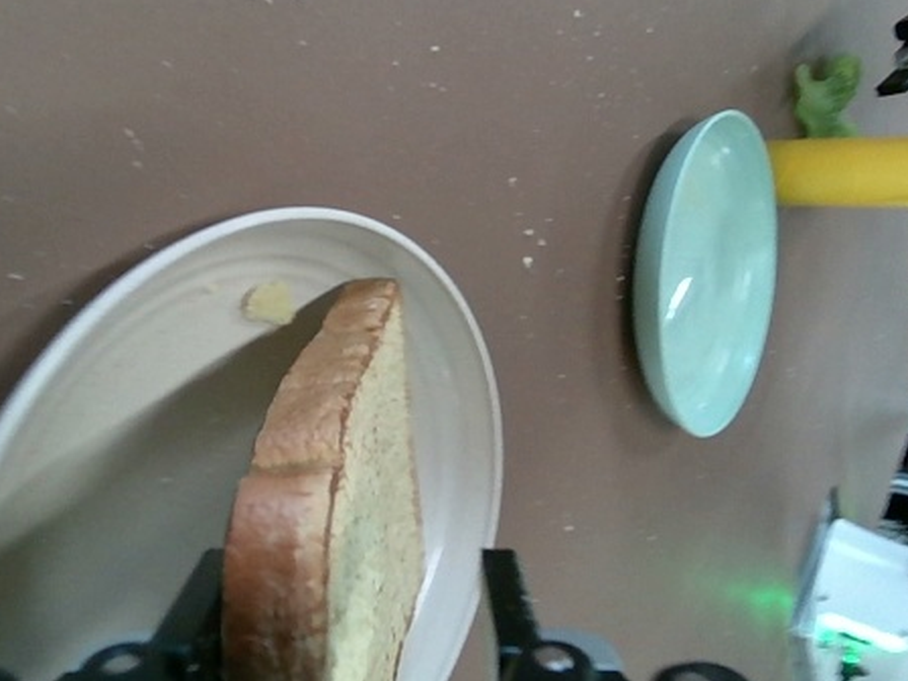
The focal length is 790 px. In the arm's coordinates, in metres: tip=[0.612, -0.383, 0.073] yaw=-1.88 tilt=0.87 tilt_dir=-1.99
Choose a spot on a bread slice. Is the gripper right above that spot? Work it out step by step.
Bread slice: at (333, 550)
Where the gripper would land: (359, 588)
Gap right in the picture ≈ -0.019 m
Gap up in the picture ≈ 0.021 m
Picture right, in the arm's axes = (cos(yaw), sin(yaw)) = (cos(-1.88), sin(-1.88)) = (-0.304, -0.953)
Picture up, in the arm's axes = (-sin(yaw), cos(yaw)) = (0.953, -0.304)
Move = gap right × picture right + gap up × picture up = -0.019 × (-0.304, -0.953) + 0.021 × (0.953, -0.304) = (0.026, 0.012) m
New position = tip + move = (0.612, -0.383) + (0.026, 0.012) = (0.638, -0.371) m
Length of the move = √(0.026² + 0.012²) = 0.029 m
Lined up (within 0.02 m)? 0.029 ≥ 0.02, so no
